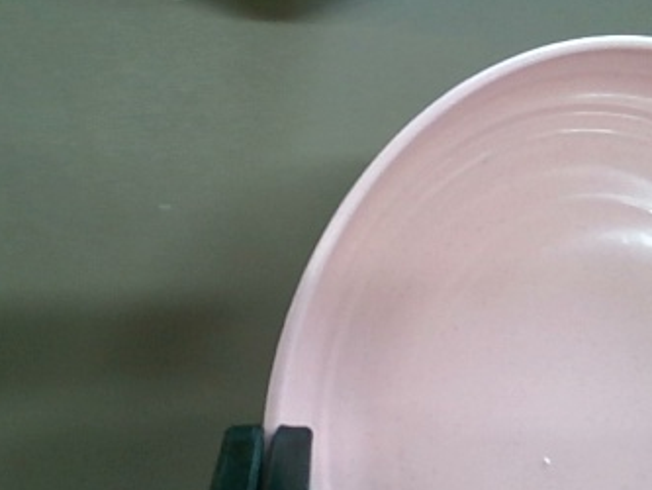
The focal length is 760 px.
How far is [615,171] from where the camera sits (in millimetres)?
191

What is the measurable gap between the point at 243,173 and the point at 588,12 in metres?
0.182

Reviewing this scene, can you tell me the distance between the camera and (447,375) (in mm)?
191

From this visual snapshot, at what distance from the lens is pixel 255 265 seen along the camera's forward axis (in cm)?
30.9

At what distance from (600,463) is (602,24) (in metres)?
0.225

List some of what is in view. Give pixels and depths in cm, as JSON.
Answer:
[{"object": "pink plate", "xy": [623, 336], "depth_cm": 20.4}]

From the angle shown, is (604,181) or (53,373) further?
(53,373)

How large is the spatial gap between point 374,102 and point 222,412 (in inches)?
5.59

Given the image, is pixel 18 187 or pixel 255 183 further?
pixel 255 183

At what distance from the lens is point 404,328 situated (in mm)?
185

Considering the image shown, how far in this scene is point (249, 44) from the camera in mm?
302

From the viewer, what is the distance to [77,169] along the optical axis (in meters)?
0.285

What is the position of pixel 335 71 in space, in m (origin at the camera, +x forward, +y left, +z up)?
(0.314, -0.004, 0.073)

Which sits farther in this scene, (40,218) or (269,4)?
(269,4)

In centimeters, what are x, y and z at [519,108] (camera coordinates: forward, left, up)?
(17.7, -4.5, 3.2)

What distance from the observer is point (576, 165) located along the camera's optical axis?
0.188 metres

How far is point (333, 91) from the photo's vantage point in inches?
12.36

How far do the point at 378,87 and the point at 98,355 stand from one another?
0.515 feet
